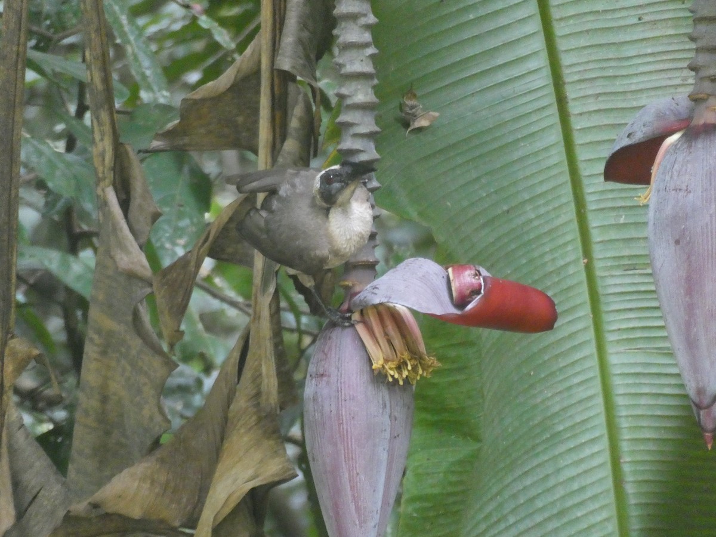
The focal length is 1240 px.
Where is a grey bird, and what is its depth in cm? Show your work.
Location: (308, 215)
Edges: (239, 222), (372, 209)
Apparent span = sqrt((372 - 239)^2 + (222 - 209)^2) = 134 px
True span: about 12.0 cm
Distance from the camera = focal length * true span / apparent span = 1240 * 12.0 / 134 = 111.0 cm
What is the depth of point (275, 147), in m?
1.134
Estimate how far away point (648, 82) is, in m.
1.123
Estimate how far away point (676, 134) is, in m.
0.851
